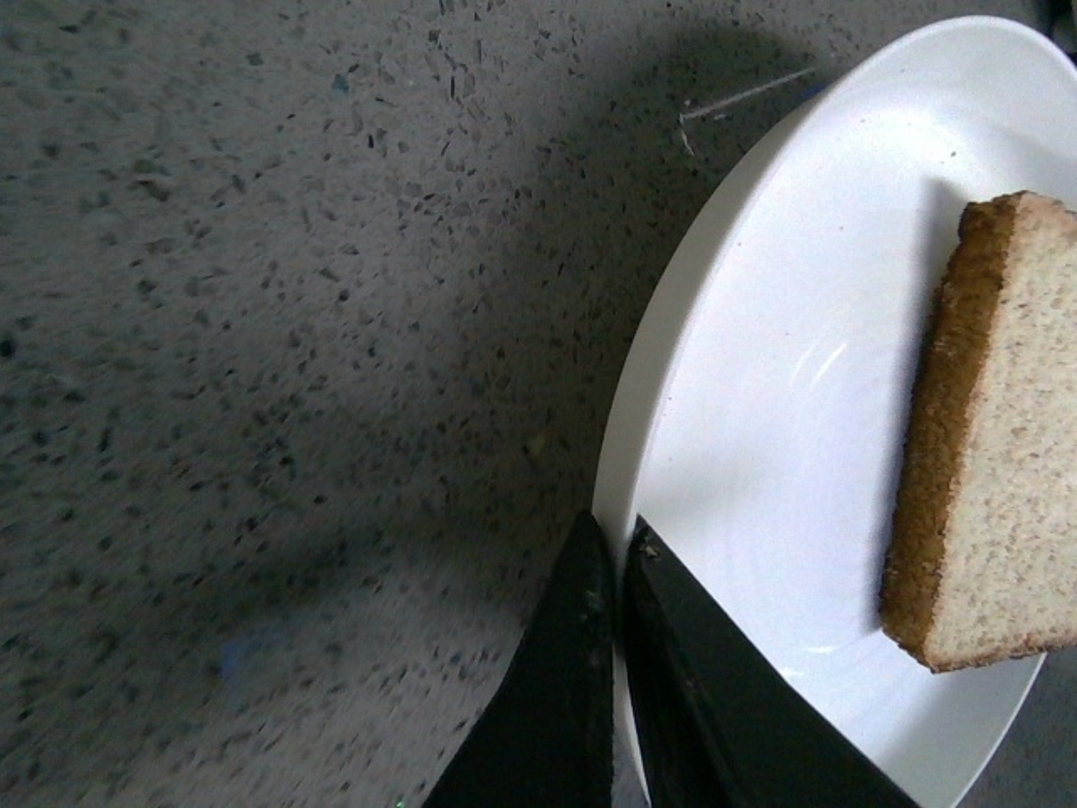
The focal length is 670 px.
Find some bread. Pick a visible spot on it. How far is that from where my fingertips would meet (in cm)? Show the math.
Where the fingertips would meet: pixel (606, 535), depth ~ 10.2 cm
Bread: pixel (981, 559), depth ~ 15.4 cm
Ahead = object depth - fingertip depth = 15.4 - 10.2 = 5.2 cm
Right of the fingertips ~ 9.2 cm
Down from the fingertips ~ 1.5 cm
Straight-line distance = sqrt(ahead**2 + right**2 + down**2) = sqrt(5.2**2 + 9.2**2 + 1.5**2) = 10.7 cm
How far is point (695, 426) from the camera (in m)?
0.124
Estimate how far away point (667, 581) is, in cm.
8.3
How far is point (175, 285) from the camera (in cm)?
9.4
